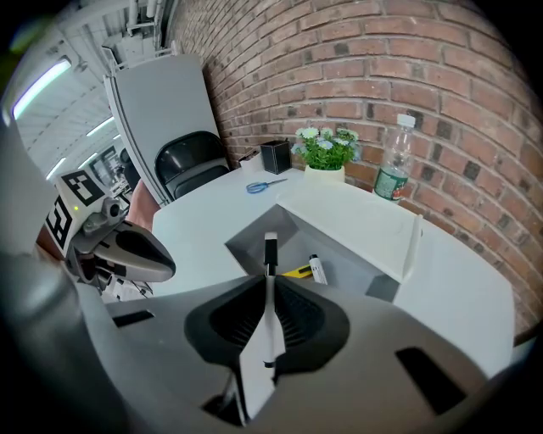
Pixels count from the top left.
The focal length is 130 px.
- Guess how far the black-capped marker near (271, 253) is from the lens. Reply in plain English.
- Roughly 12.8 cm from the viewpoint.
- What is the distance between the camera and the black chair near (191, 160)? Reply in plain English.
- Somewhere near 65.0 cm.
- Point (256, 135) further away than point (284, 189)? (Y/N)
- Y.
